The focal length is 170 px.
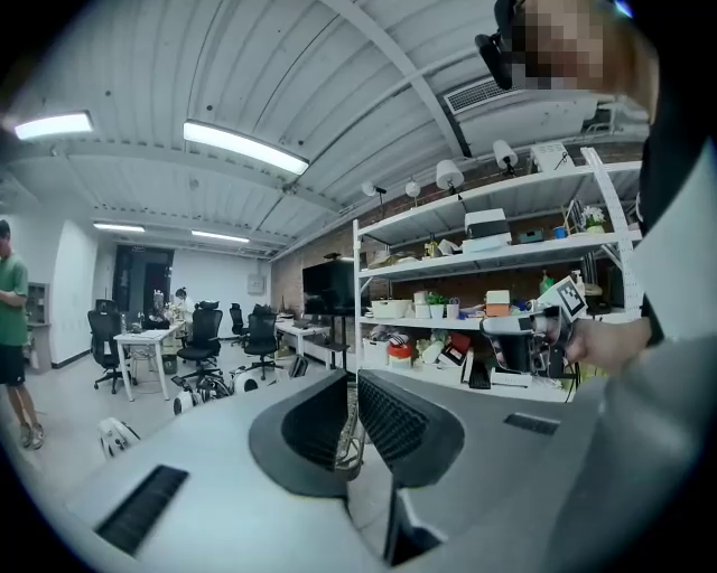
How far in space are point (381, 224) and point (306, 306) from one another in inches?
66.12

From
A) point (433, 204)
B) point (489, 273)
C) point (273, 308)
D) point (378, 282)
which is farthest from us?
point (273, 308)

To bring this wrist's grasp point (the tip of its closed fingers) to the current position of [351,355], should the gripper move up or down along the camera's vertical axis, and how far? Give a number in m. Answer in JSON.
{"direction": "down", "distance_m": 1.005}

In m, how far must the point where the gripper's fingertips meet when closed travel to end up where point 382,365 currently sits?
1.45

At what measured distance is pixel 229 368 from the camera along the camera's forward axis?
94.60 inches

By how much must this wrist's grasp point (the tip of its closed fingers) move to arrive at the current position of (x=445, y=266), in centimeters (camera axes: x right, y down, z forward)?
(67.2, -20.8, 105.9)

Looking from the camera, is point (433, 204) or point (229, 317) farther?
point (229, 317)

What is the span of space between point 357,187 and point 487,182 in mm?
1798

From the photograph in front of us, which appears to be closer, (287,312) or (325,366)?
(325,366)

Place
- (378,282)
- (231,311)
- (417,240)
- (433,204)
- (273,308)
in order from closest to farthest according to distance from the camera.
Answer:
(433,204) → (417,240) → (378,282) → (231,311) → (273,308)

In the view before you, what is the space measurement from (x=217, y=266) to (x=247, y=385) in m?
4.32

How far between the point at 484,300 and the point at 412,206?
4.484ft

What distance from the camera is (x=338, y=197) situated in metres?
2.67

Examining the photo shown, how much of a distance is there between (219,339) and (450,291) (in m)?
3.10

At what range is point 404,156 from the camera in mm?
1734

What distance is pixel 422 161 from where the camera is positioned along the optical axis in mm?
1799

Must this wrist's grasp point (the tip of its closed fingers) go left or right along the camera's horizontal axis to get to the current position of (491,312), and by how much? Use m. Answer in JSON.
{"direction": "right", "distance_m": 0.863}

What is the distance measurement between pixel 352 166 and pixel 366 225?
870 mm

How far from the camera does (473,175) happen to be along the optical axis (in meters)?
1.38

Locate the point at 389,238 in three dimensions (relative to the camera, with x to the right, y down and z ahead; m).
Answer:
(0.391, -0.547, 1.832)

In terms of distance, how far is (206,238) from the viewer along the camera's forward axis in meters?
3.35

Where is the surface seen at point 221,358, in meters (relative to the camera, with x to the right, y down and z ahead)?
(-2.767, 1.486, 2.818)

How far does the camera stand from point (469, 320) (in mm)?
956

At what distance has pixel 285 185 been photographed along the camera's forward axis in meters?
1.75

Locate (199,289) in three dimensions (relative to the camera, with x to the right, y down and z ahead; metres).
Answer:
(-4.302, 0.051, 3.734)

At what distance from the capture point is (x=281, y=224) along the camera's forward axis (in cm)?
351.9

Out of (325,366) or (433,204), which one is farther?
(325,366)
